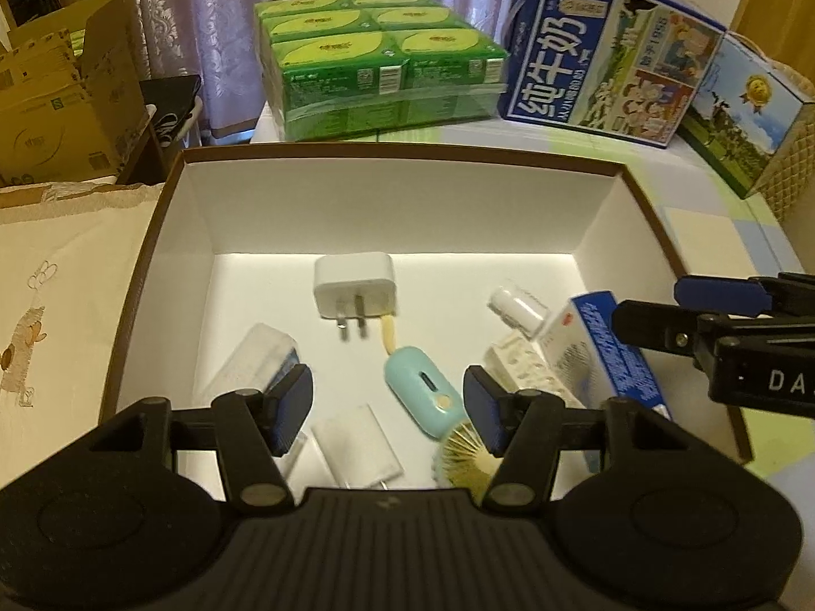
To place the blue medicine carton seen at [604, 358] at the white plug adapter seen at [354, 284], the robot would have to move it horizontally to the left in the image.
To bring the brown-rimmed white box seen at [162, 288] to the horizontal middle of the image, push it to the right.
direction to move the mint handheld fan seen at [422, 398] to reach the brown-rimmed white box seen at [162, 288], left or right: left
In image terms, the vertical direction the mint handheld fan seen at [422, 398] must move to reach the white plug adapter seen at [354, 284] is up.
